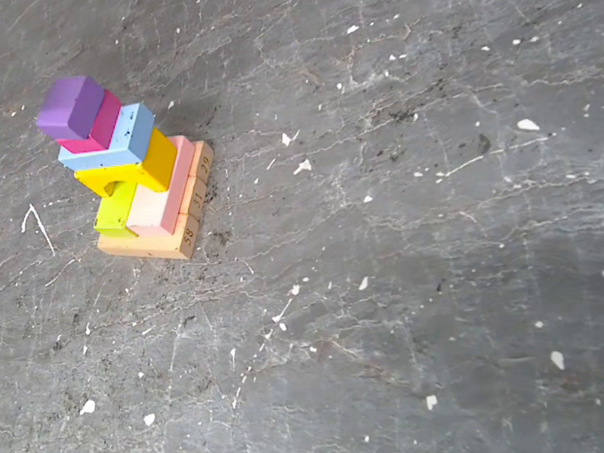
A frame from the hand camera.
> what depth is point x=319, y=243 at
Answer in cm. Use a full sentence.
From the lens, point x=319, y=243 is about 28.8 cm away.
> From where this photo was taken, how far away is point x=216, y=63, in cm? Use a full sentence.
Point x=216, y=63 sits 37.9 cm from the camera.
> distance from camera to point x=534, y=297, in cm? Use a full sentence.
The camera sees point x=534, y=297 at a depth of 24.0 cm.
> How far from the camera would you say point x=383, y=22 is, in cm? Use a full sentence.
Looking through the camera, point x=383, y=22 is about 33.2 cm away.
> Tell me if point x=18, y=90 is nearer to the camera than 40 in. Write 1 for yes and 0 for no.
1
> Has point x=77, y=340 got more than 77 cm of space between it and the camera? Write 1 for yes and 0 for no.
0
